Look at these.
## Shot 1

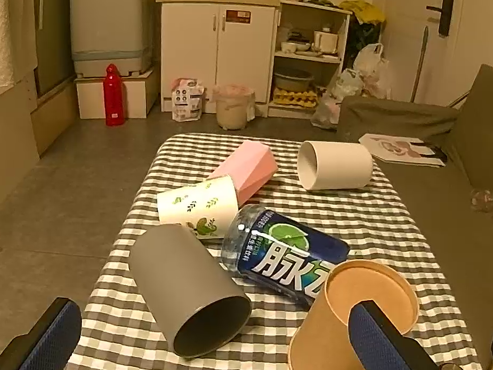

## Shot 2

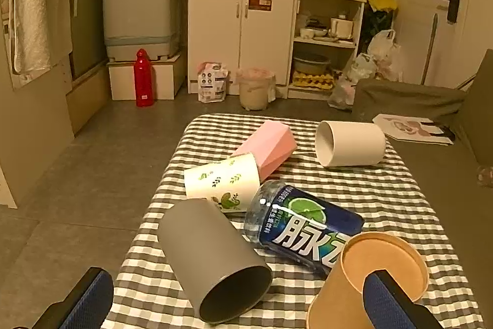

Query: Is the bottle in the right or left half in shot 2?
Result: left
